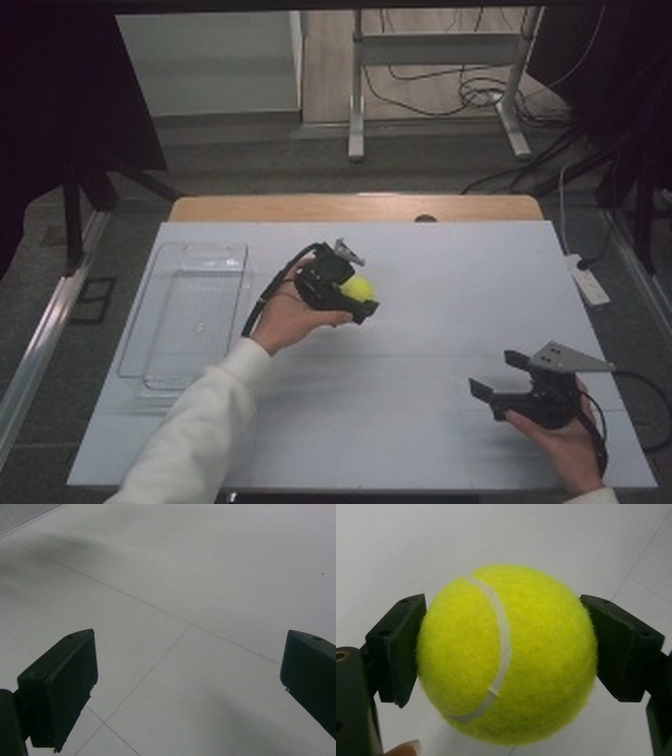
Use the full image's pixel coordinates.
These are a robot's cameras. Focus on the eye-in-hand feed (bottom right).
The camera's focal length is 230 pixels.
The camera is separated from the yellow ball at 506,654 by 7.3 centimetres.
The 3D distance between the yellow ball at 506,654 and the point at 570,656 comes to 2.2 centimetres.
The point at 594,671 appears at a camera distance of 8.9 centimetres.
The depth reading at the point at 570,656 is 7.8 centimetres.
